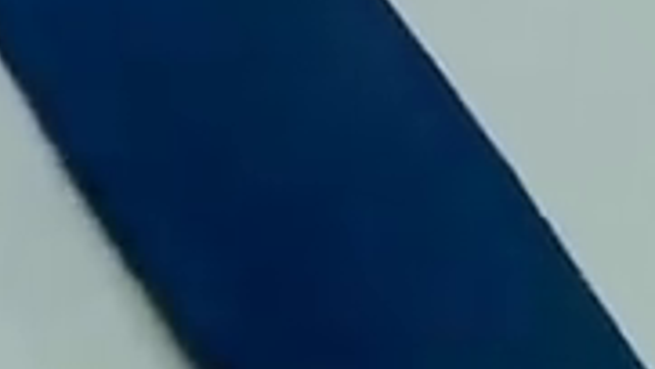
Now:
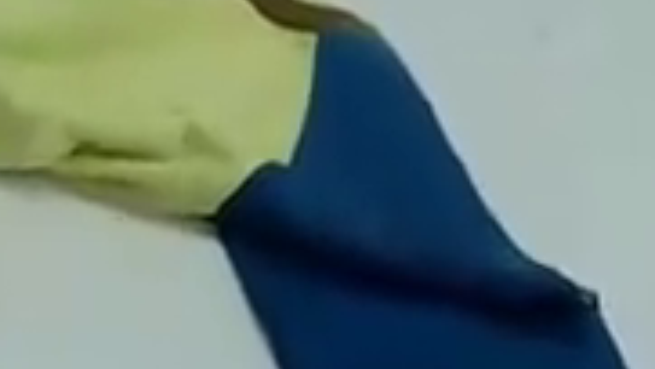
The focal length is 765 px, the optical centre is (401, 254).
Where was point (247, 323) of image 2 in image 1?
out of view
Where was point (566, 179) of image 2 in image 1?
out of view
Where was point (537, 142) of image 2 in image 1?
out of view
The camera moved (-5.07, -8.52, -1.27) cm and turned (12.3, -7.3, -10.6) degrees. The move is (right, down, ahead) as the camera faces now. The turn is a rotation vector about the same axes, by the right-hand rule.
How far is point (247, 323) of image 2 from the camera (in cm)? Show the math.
Match in image 1: out of view, so can't triangulate
Depth by eye ~ 24.4 cm
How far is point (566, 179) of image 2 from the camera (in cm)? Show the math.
Match in image 1: out of view, so can't triangulate
Depth by eye ~ 35.1 cm
